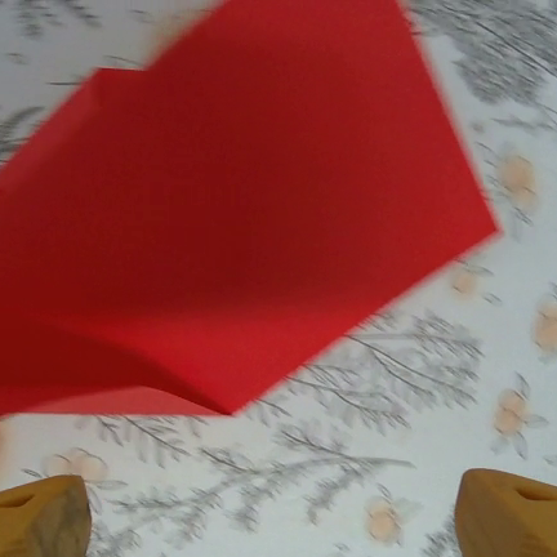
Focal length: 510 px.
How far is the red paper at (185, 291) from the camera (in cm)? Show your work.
Physical size ≈ 10.7 cm
Edge pixels: (59, 109), (258, 396)
Size in pixels = √((258 - 59)² + (396 - 109)²) = 349 px
Depth = focal length × physical size / size in pixels = 510 × 10.7 / 349 = 15.6 cm
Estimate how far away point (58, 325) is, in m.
0.147
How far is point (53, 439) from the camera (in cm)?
15.9
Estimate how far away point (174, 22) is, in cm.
15.2
